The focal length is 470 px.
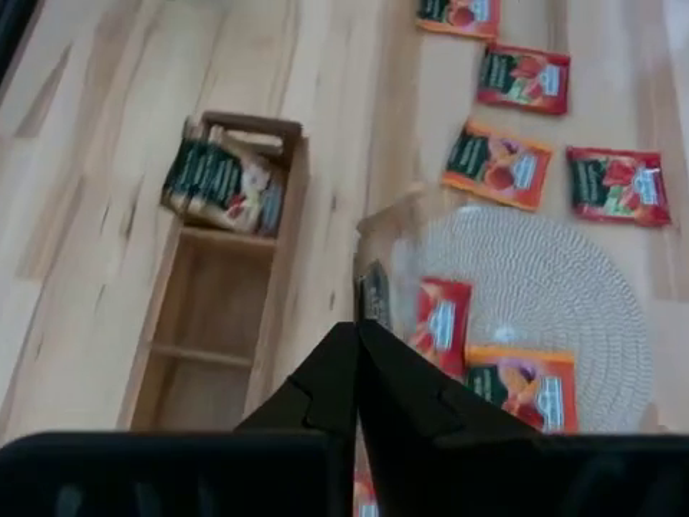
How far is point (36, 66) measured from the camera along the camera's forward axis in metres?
0.391

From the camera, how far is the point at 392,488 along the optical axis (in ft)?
0.244

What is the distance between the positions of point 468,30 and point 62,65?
36.1cm

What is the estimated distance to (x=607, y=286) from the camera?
1.117ft

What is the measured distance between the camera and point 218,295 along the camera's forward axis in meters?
0.322

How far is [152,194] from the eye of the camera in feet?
1.167

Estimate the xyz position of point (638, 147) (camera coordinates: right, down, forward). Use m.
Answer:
(0.237, -0.090, 0.391)

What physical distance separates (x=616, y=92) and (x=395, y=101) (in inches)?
7.44

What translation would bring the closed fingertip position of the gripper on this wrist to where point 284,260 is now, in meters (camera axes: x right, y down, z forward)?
(-0.042, -0.019, 0.188)

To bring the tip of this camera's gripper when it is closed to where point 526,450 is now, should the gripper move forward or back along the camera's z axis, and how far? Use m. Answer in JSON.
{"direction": "back", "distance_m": 0.073}

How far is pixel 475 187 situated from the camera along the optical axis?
36.7 centimetres

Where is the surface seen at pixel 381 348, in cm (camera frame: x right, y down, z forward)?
(0.7, 1.7, 8.9)

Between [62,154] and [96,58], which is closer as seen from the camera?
[62,154]

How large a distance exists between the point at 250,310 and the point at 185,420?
83mm

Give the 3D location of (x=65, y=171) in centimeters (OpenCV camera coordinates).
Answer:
(-22.4, -7.0, 35.8)

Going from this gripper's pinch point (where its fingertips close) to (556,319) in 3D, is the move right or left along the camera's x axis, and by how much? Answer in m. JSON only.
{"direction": "right", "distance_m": 0.143}

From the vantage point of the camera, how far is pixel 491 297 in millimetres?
333

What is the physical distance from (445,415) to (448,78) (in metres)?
0.393

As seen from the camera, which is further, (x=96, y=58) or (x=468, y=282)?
(x=96, y=58)

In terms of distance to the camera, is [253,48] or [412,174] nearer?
[412,174]

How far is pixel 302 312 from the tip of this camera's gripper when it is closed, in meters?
0.223

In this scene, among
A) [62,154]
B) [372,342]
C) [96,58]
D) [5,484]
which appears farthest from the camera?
[96,58]

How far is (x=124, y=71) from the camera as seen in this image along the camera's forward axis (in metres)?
0.394

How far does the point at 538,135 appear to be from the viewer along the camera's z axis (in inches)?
15.37

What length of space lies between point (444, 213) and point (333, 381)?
11.76 inches

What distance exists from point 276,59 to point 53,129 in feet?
0.645

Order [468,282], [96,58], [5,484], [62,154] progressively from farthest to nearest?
[96,58]
[62,154]
[468,282]
[5,484]
